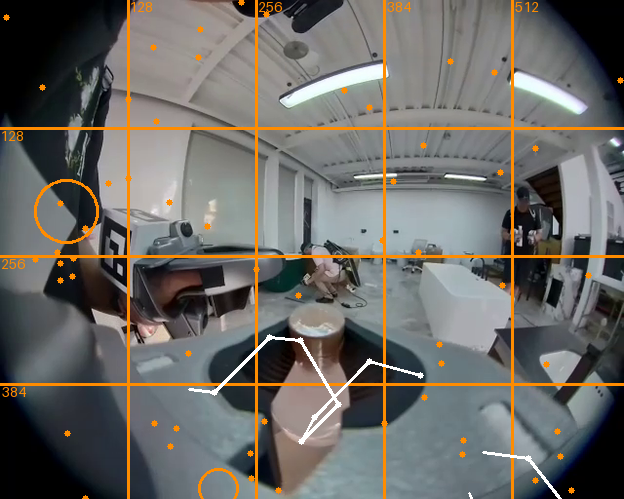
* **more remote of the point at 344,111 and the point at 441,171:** The point at 441,171
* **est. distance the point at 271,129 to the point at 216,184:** 1.47 m
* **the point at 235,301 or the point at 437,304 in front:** The point at 235,301
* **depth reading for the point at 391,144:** 2.61 m
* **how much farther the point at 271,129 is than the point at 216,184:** 0.31 m
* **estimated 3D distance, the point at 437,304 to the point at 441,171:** 4.01 m
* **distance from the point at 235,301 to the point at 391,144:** 3.75 m
